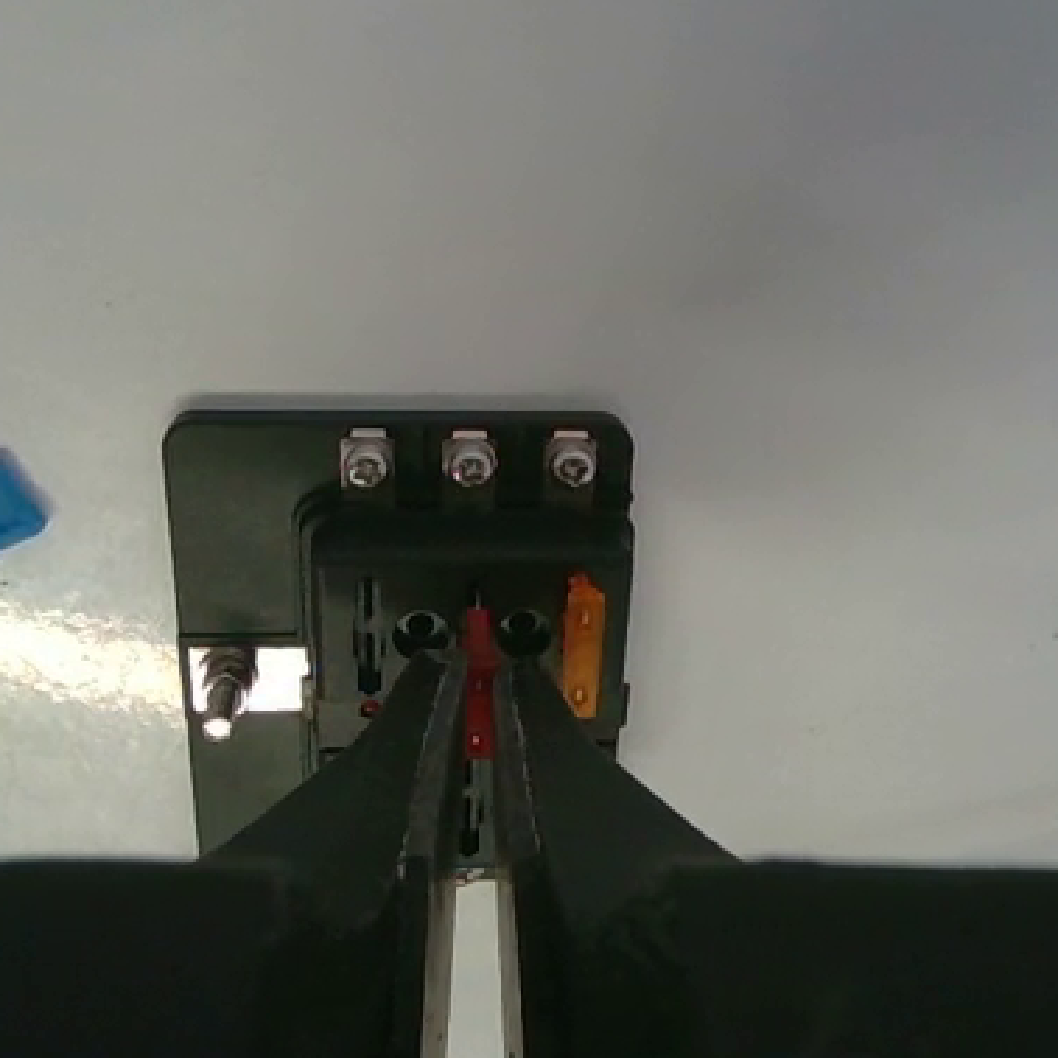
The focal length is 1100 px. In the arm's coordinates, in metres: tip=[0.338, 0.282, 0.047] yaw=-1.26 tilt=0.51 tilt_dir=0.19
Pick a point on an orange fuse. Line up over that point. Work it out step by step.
Orange fuse: at (580, 645)
Spot straight below the gripper: (453, 640)
Error right in the picture: about 0.019 m
Error up in the picture: about -0.001 m
Picture right, in the arm's axes = (cos(yaw), sin(yaw)) = (cos(-1.26), sin(-1.26)) = (0.306, -0.952)
Picture up, in the arm's axes = (-sin(yaw), cos(yaw)) = (0.952, 0.306)
Move = error right * picture right + error up * picture up = 0.019 * (0.306, -0.952) + (-0.001) * (0.952, 0.306) = (0.005, -0.018) m
Goal = tip + move = (0.338, 0.282) + (0.005, -0.018) = (0.343, 0.264) m
Length of the move = sqrt(0.005^2 + (-0.018)^2) = 0.019 m
Lined up before the move (within 0.02 m)? 0.019 < 0.02, so yes
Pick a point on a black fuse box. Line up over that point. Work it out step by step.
Black fuse box: at (256, 538)
Spot straight below the gripper: (453, 640)
Error right in the picture: about -0.029 m
Error up in the picture: about 0.010 m
Picture right, in the arm's axes = (cos(yaw), sin(yaw)) = (cos(-1.26), sin(-1.26)) = (0.306, -0.952)
Picture up, in the arm's axes = (-sin(yaw), cos(yaw)) = (0.952, 0.306)
Move = error right * picture right + error up * picture up = -0.029 * (0.306, -0.952) + 0.010 * (0.952, 0.306) = (0.001, 0.031) m
Goal = tip + move = (0.338, 0.282) + (0.001, 0.031) = (0.339, 0.313) m
Length of the move = sqrt(0.001^2 + 0.031^2) = 0.031 m
Lined up before the move (within 0.02 m)? 0.031 >= 0.02, so no
